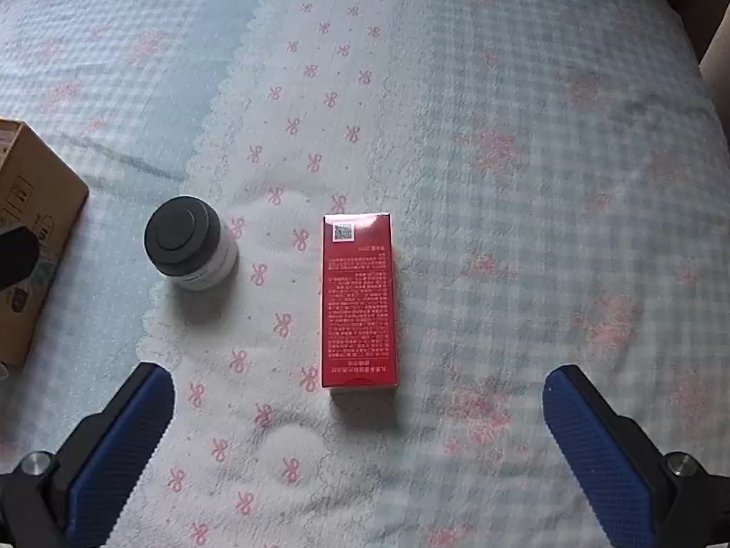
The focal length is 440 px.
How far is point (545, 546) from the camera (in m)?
0.200
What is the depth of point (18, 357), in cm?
25.7
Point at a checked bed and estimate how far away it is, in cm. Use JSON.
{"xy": [534, 114], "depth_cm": 32.0}
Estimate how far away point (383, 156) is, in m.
0.311
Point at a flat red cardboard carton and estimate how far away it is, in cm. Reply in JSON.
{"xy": [360, 302], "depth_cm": 23.4}
